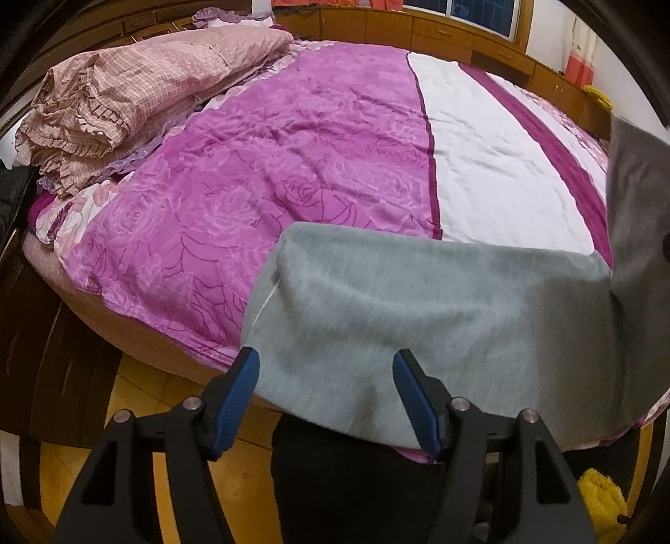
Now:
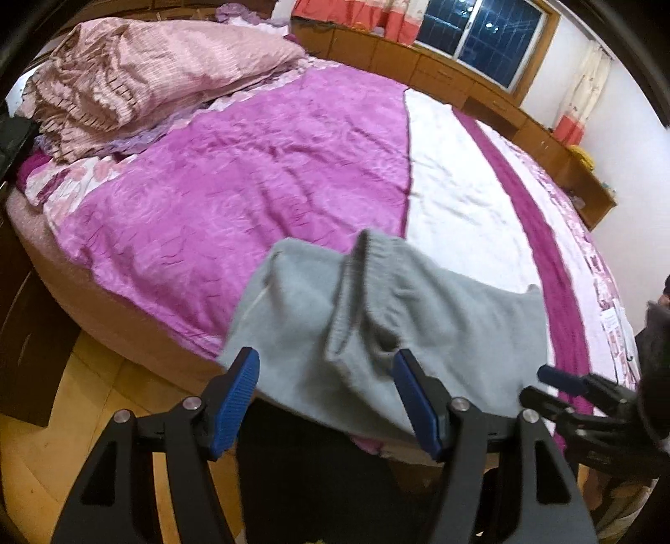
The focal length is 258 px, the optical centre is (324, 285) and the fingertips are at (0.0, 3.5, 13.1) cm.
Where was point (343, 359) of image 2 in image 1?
[366, 358]
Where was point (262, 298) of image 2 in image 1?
[272, 298]
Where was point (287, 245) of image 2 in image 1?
[296, 231]
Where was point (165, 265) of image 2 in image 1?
[166, 278]
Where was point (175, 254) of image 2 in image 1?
[175, 264]
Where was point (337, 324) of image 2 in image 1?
[358, 317]
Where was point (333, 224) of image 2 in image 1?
[349, 198]
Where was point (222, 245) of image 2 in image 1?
[225, 245]
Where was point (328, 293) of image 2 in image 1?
[350, 279]
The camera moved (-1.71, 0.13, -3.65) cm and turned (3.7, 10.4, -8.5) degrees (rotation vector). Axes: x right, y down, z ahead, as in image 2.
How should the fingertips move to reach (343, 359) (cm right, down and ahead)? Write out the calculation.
Same point in image 1: (366, 358)
Lens distortion: small
With the camera's turn undone = (366, 358) rotated by (-3.7, -10.4, 8.5) degrees = (307, 378)
Parallax in x = 307 − 343 = -36 px
Pixels from centre = 307 − 324 = -17 px
Depth = (focal length × move right − pixels from centre × move ahead) / parallax = (258 × (-1.71) − (-17) × (-3.65)) / (-36) = (-441.18 − 62.05) / (-36) = -503.23 / (-36) = 14.0 cm
Right of the camera = (x − centre x) × depth / focal length = (343 − 324) × 14.0 / 258 = 1.0 cm
Down from the camera = (y − centre y) × depth / focal length = (359 − 285) × 14.0 / 258 = 4.0 cm
From the fingertips = (right, down, depth) − fingertips = (1.0, 4.0, 14.0) − (0.0, 3.5, 13.1) = (1.0, 0.5, 0.9) cm
Between the fingers? maybe
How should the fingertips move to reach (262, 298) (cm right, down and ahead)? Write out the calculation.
Same point in image 1: (272, 298)
Lens distortion: small
With the camera's turn undone = (272, 298) rotated by (-3.7, -10.4, 8.5) degrees = (218, 304)
Parallax in x = 218 − 262 = -44 px
Pixels from centre = 218 − 324 = -106 px
Depth = (focal length × move right − pixels from centre × move ahead) / parallax = (258 × (-1.71) − (-106) × (-3.65)) / (-44) = (-441.18 − 386.9) / (-44) = -828.08 / (-44) = 18.8 cm
Right of the camera = (x − centre x) × depth / focal length = (262 − 324) × 18.8 / 258 = -4.5 cm
Down from the camera = (y − centre y) × depth / focal length = (298 − 285) × 18.8 / 258 = 0.9 cm
From the fingertips = (right, down, depth) − fingertips = (-4.5, 0.9, 18.8) − (0.0, 3.5, 13.1) = (-4.5, -2.6, 5.7) cm
Between the fingers? no
